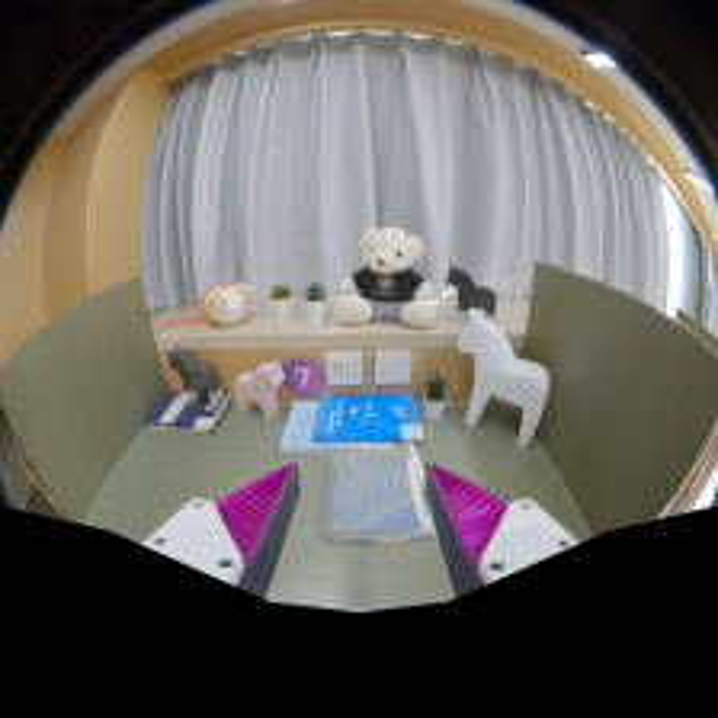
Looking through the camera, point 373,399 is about 0.701 metres away.
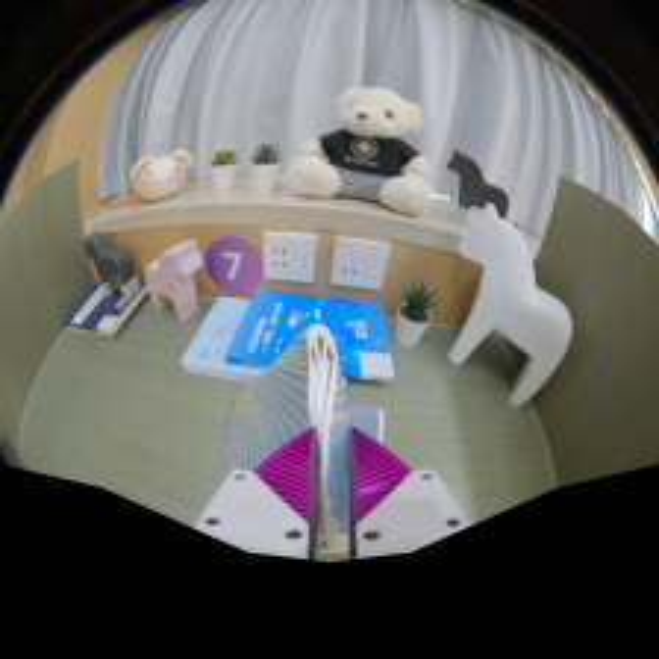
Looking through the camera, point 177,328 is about 0.410 metres away.
